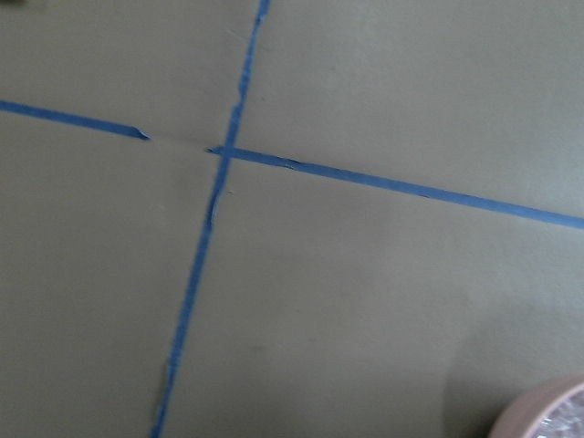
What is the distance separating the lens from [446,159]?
404 millimetres

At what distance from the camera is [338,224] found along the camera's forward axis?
39.4 centimetres

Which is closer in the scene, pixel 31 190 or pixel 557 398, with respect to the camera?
pixel 557 398

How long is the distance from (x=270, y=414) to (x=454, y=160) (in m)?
0.291

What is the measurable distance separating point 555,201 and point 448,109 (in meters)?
0.135

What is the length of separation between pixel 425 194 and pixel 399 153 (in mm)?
46

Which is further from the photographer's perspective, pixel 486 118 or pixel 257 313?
pixel 486 118

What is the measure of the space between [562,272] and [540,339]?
0.219 ft

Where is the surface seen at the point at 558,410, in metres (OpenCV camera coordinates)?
(0.208, 0.151, 0.328)

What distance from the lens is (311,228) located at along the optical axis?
39.3 cm

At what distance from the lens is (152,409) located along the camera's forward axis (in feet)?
1.215

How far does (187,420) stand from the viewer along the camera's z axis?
1.216ft

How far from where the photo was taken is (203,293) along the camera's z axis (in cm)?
38.3

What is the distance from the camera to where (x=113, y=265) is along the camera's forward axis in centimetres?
38.3

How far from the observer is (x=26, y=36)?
1.323ft

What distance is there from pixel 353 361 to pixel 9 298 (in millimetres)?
314

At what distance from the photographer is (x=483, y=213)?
0.400 m

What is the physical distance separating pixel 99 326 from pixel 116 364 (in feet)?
0.121

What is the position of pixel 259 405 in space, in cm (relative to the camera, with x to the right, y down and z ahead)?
(-3.0, 16.7, 37.4)

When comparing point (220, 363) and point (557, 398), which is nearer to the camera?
point (557, 398)

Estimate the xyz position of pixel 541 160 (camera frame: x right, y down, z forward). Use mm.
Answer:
(240, -56, 407)
